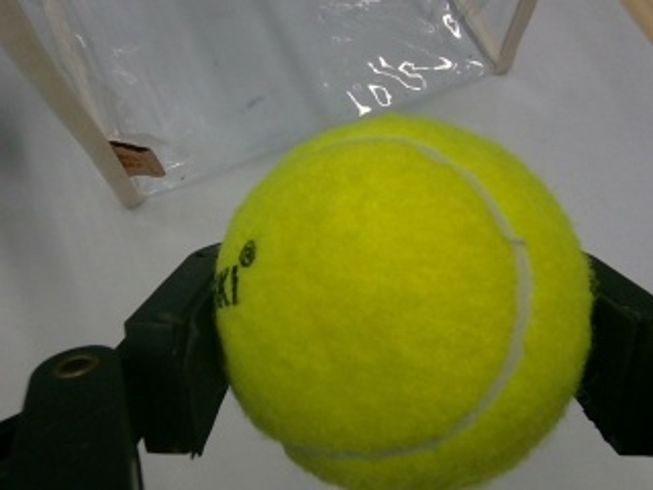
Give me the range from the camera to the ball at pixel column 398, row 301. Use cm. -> 5.9 cm.
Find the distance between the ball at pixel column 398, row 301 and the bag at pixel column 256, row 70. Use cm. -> My estimate is 25.7 cm.
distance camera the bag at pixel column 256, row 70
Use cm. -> About 28.1 cm from the camera.
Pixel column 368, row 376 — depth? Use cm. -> I'd estimate 6.0 cm.
